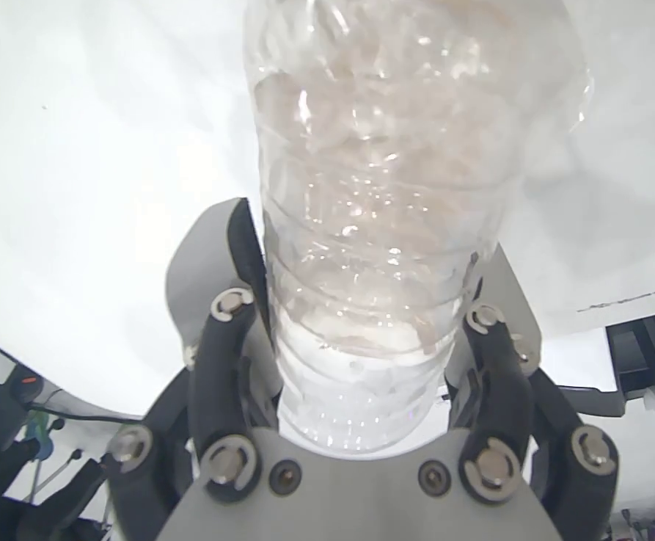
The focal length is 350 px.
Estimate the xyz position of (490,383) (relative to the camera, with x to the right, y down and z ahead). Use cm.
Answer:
(3.5, 2.5, 7.5)

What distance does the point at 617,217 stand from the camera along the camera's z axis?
11.9 cm

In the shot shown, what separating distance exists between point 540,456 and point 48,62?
0.570 feet

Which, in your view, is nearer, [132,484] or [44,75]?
[132,484]

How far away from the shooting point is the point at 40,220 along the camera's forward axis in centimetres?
15.4

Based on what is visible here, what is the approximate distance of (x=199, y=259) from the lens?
0.108 meters

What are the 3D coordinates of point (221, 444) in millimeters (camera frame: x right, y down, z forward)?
(-19, 31, 67)

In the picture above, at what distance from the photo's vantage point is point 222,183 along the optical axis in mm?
131

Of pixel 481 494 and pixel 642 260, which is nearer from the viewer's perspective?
pixel 481 494

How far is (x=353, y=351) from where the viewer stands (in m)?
0.093

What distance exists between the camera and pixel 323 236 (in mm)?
81

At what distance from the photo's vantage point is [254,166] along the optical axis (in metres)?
0.124

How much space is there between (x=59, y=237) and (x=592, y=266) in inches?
9.09

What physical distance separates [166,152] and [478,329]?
117mm

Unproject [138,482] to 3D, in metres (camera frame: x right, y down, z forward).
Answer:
(-0.035, 0.039, 0.069)

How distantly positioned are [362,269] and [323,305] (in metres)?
0.015

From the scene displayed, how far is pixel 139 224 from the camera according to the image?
14.9 cm

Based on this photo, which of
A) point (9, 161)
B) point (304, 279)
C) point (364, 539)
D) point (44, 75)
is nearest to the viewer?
point (364, 539)

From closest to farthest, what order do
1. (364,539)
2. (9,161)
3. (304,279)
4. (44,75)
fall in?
(364,539)
(304,279)
(44,75)
(9,161)

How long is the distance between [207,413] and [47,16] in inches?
4.80

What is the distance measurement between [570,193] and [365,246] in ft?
0.291

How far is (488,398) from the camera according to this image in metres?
0.073

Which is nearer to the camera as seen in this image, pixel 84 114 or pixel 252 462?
pixel 252 462
